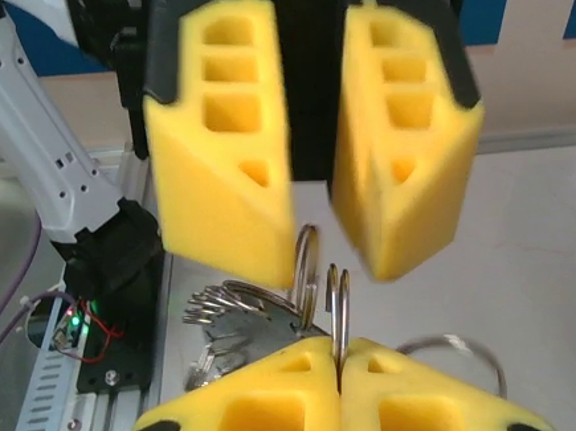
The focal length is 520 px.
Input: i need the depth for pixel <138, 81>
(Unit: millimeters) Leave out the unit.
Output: 146
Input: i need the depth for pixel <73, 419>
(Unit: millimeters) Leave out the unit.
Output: 518
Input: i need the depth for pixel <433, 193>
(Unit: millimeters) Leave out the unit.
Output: 91
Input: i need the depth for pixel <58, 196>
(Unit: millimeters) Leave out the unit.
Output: 459
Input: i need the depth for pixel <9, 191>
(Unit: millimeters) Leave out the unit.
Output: 756
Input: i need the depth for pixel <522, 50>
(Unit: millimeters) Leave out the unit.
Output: 770
